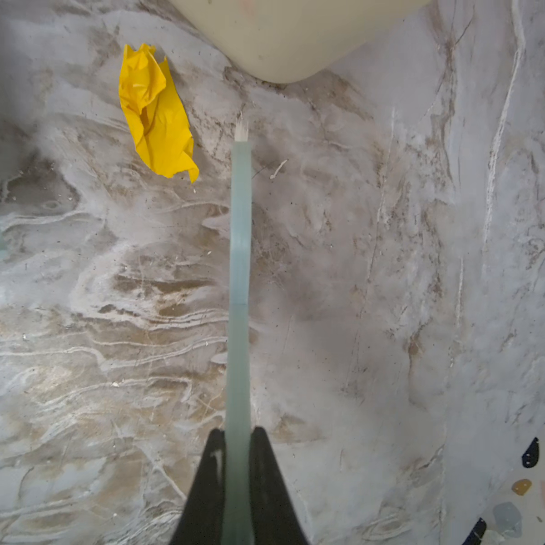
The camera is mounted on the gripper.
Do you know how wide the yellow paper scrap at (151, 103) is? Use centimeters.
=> roughly 3.6 centimetres
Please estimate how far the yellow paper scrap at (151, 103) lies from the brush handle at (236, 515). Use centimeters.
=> Roughly 19.4 centimetres in a straight line.
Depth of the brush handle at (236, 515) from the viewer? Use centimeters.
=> The camera is 6.3 centimetres from the brush handle at (236, 515).
